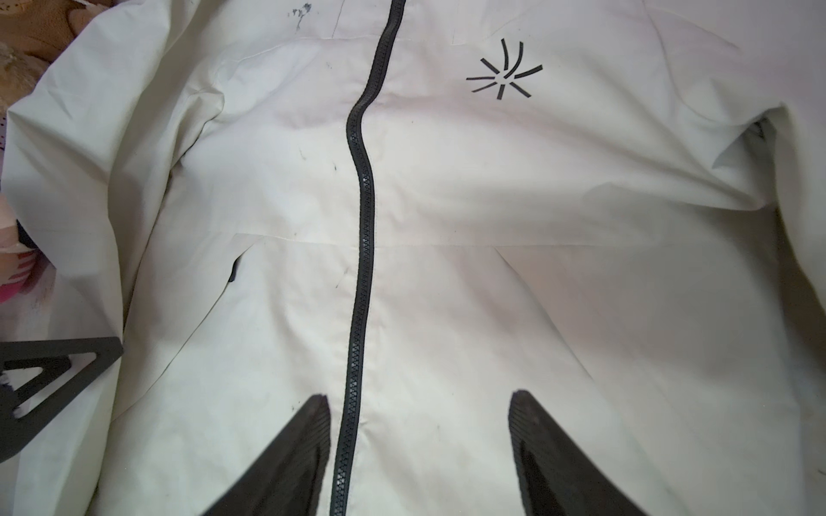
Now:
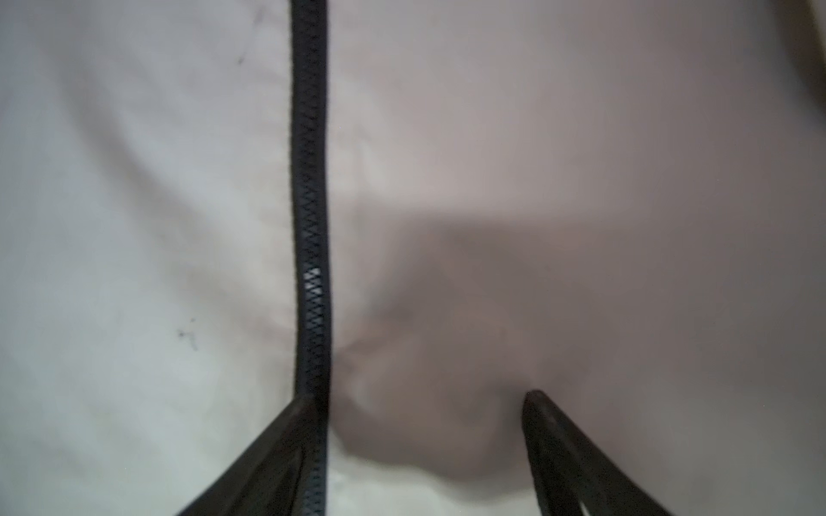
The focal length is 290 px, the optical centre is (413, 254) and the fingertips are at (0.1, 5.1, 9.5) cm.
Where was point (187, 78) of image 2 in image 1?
[315, 292]
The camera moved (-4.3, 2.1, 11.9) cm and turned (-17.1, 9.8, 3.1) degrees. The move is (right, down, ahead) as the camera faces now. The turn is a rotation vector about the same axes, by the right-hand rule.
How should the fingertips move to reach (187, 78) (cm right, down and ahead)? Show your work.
In image 1: (315, 292)
Lens distortion: small, but non-square pixels can throw off triangulation
Estimated depth ≈ 9.6 cm
Right of the camera ≈ -7.5 cm
Down from the camera ≈ -5.4 cm
From the fingertips = (right, down, depth) - fingertips = (-7.5, -5.4, 9.6) - (0.1, 5.1, 9.5) = (-7.6, -10.5, 0.1) cm
Between the fingers? no
